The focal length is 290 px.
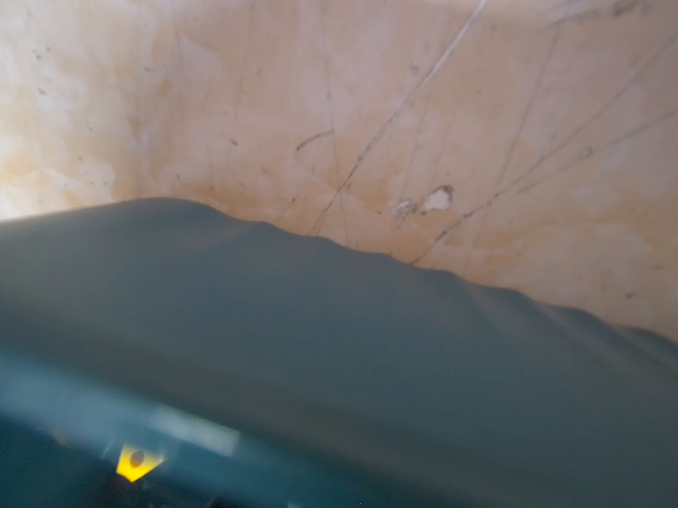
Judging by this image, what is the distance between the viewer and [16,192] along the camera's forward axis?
0.089m

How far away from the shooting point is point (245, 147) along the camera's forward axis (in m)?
0.077

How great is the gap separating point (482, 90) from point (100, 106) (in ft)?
0.338

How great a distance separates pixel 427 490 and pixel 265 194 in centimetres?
7.0

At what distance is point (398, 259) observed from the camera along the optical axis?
8.4cm

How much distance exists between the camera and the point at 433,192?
7.7 cm

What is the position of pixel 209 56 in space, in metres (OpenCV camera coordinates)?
(-0.034, -0.048, 0.070)

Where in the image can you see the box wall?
(303, 307)

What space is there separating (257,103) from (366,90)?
0.028 meters

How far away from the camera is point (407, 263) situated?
84mm

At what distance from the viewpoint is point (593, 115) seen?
6.9 cm

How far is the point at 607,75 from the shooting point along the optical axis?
2.59 inches

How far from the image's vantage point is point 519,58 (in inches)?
2.59

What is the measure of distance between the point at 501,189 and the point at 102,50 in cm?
11.2

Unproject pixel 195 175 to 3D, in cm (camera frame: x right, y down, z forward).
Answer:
(-4.3, -2.2, 8.1)
